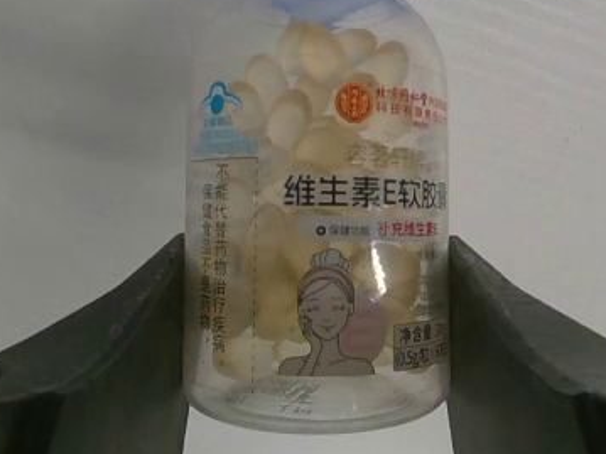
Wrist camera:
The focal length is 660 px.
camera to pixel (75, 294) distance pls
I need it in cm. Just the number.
22.7
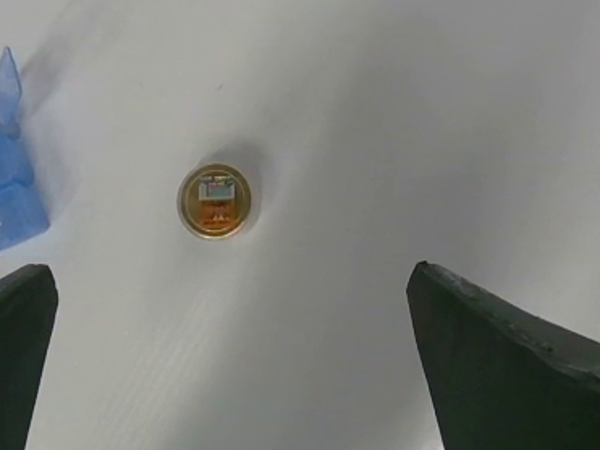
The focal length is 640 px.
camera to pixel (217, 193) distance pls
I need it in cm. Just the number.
30.8
